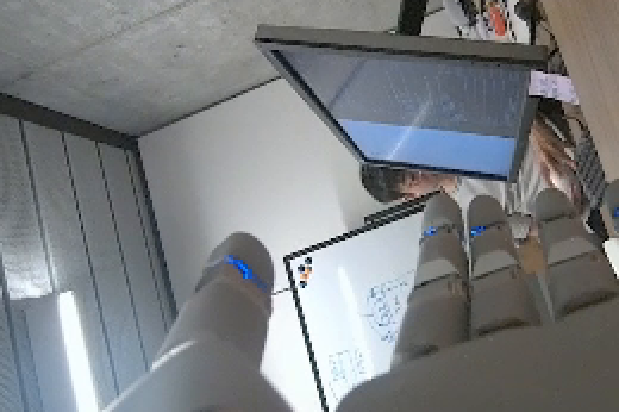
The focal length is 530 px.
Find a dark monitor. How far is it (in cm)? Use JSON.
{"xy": [422, 101], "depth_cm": 79.8}
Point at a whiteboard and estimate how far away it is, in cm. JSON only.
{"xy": [353, 272], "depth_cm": 208.4}
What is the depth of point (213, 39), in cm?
204.1
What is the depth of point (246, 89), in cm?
255.6
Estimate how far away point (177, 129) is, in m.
2.627
